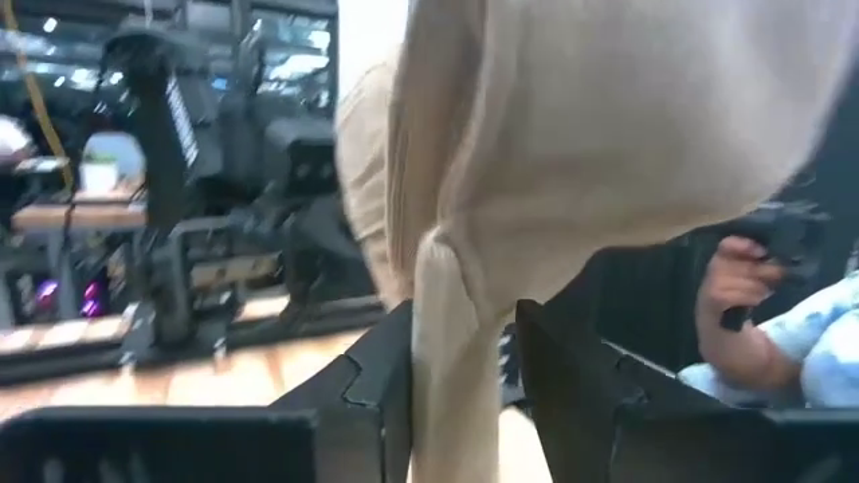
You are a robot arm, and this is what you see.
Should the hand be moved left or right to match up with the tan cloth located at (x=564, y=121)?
Right
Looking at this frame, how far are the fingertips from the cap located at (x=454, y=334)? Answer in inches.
0.9 inches
